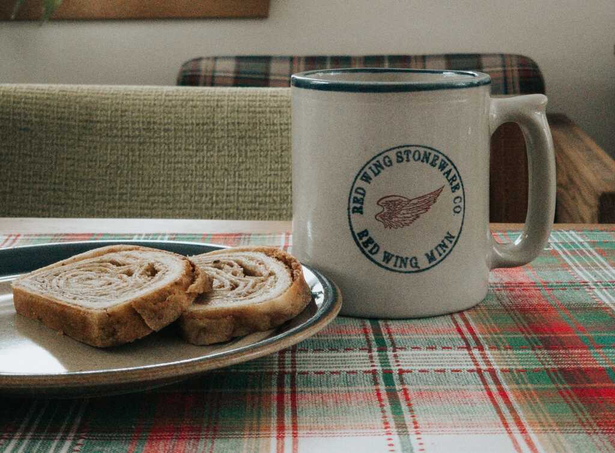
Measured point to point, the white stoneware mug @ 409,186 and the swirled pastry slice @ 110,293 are 140 mm apart.
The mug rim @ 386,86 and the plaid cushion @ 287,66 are 931 mm apart.
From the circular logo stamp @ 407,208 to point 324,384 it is 96 mm.
